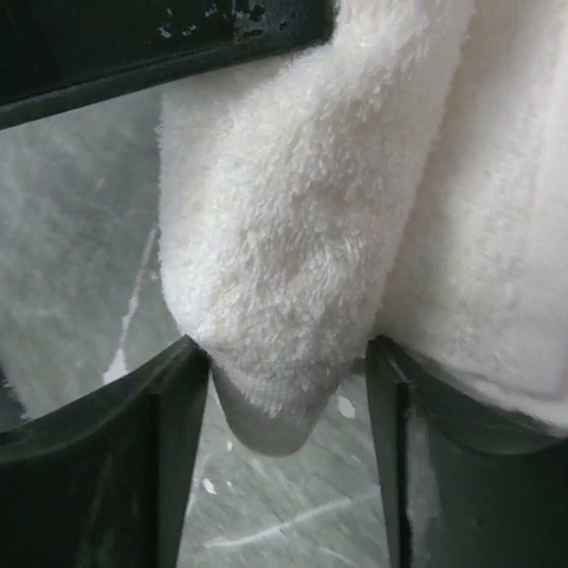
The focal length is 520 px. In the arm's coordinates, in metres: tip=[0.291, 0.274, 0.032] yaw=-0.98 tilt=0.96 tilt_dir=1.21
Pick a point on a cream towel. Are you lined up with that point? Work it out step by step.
Cream towel: at (299, 133)
Going straight down, the gripper lands at: (333, 332)
Error right in the image ≈ 0.030 m (measured parallel to the ground, though from here the point appears left of the landing spot)
Error up in the image ≈ 0.054 m
Image right, in the arm's axes = (cos(yaw), sin(yaw)) = (cos(-0.98), sin(-0.98)) = (0.557, -0.830)
Image up, in the arm's axes = (-sin(yaw), cos(yaw)) = (0.830, 0.557)
Move = error right × image right + error up × image up = 0.030 × (0.557, -0.830) + 0.054 × (0.830, 0.557) = (0.062, 0.005) m
New position = tip + move = (0.291, 0.274) + (0.062, 0.005) = (0.353, 0.279) m
Distance to move = √(0.062² + 0.005²) = 0.062 m
Lined up (within 0.02 m)? 0.062 ≥ 0.02, so no
